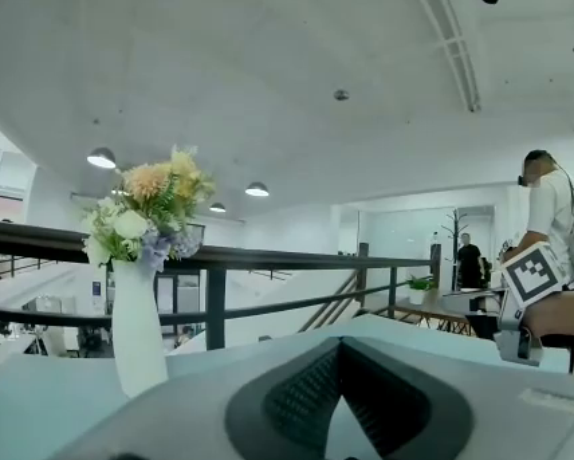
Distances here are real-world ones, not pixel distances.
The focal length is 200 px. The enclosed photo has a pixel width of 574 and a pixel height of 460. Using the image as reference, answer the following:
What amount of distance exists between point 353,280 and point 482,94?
3758mm

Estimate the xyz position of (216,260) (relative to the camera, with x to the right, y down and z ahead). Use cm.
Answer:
(-23.7, 10.1, 68.4)

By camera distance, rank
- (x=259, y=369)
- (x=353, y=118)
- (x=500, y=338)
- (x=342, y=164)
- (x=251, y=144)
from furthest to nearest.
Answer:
(x=251, y=144) → (x=342, y=164) → (x=353, y=118) → (x=259, y=369) → (x=500, y=338)

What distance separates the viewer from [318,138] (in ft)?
13.87

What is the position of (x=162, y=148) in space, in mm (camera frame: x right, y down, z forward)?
(-3008, -1924, 4568)

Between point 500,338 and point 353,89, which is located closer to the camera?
point 500,338

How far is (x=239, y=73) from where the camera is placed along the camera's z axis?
2764mm

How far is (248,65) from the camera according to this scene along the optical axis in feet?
8.55

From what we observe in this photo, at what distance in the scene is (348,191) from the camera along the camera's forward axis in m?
3.84

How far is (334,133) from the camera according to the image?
397.2 centimetres

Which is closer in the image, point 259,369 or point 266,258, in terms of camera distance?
point 259,369

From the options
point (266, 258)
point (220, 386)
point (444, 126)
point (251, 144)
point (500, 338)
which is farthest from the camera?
point (251, 144)

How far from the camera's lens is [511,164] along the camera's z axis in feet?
5.55

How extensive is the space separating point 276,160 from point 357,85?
9.149ft

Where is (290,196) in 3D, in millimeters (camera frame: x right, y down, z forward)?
(71, -827, 5023)

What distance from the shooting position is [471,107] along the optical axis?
2.07 meters

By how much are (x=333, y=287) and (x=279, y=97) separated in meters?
3.32

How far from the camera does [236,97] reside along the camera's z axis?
129.03 inches

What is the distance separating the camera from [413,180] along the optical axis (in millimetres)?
2868

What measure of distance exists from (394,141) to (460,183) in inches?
56.14

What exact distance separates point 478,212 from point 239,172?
612.1 centimetres

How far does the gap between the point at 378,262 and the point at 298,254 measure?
0.74 metres

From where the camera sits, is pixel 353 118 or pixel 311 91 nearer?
pixel 311 91
